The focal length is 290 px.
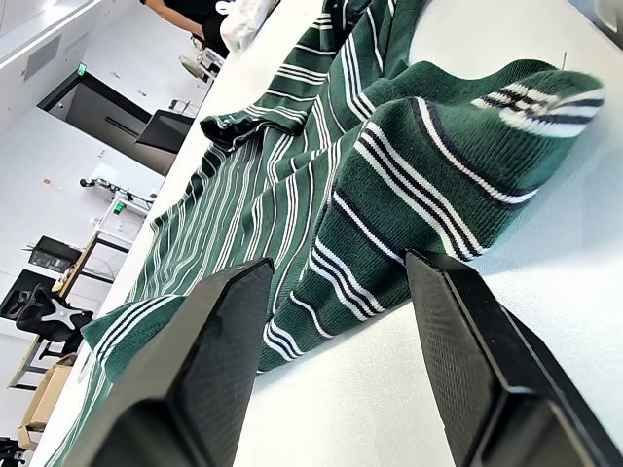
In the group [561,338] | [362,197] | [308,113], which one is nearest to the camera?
[561,338]

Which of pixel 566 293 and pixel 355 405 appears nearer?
pixel 566 293

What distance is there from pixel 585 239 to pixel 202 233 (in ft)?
0.995

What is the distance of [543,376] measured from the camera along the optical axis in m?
0.053

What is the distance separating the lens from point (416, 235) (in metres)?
0.103

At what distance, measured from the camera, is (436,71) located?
0.129 metres

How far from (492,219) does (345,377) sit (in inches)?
3.21

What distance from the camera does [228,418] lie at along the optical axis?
0.067 metres

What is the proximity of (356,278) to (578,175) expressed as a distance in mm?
75

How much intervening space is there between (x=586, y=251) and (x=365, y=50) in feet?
0.609

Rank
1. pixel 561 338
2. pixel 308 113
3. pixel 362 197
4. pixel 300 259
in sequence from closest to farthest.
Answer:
pixel 561 338, pixel 362 197, pixel 300 259, pixel 308 113

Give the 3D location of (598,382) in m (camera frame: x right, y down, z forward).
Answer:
(0.063, 0.031, 0.067)

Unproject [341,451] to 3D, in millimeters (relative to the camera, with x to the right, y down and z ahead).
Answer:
(6, 76, 110)

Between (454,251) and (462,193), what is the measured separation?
0.019 metres

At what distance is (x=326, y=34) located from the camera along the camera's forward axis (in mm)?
267

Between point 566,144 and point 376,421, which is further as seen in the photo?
point 376,421

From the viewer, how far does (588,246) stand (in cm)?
7.7

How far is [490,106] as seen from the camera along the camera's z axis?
8.7 centimetres

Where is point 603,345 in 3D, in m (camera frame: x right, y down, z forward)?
(0.066, 0.023, 0.069)

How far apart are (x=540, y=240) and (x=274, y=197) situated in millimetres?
160

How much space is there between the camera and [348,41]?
21.7 centimetres

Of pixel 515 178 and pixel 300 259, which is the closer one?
pixel 515 178

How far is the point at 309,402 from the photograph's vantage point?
0.426 feet
